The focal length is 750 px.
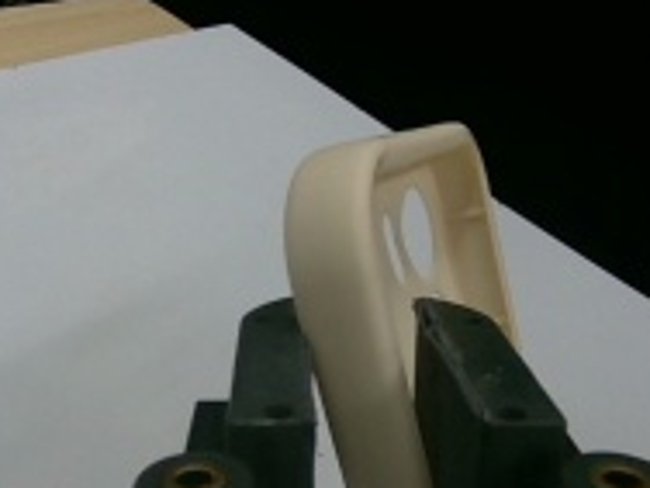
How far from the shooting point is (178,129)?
44.1cm

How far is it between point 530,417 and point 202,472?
0.111 ft

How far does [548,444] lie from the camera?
7.5 centimetres

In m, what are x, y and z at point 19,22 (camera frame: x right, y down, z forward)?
(-0.208, -0.150, 0.516)

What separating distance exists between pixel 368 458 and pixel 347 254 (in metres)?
0.026

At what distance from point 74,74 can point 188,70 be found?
0.078 meters

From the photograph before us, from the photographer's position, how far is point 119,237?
352 mm

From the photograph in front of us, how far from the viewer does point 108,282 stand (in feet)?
1.072

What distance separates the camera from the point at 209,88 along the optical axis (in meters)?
0.492

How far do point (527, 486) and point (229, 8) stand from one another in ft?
3.997

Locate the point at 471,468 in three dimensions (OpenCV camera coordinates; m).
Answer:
(0.015, 0.024, 0.077)

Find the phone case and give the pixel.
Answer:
(382, 268)

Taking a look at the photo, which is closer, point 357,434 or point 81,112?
point 357,434

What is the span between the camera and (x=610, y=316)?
0.441m

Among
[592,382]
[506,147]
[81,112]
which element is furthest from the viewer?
[506,147]

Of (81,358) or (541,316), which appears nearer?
(81,358)

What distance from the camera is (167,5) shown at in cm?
129.7

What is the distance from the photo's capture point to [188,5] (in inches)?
50.00
